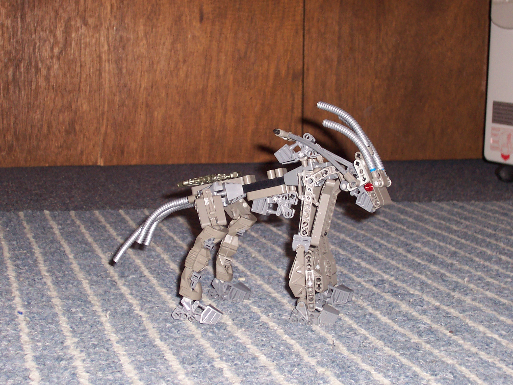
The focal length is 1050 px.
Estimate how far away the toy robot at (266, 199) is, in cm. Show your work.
Edges: (360, 125), (176, 319)
Actual span ≈ 25.0 cm
Span in pixels = √((360 - 176)² + (319 - 125)²) = 267 px
Distance from the camera = focal length · actual span / span in pixels = 1050 · 25.0 / 267 = 98.3 cm
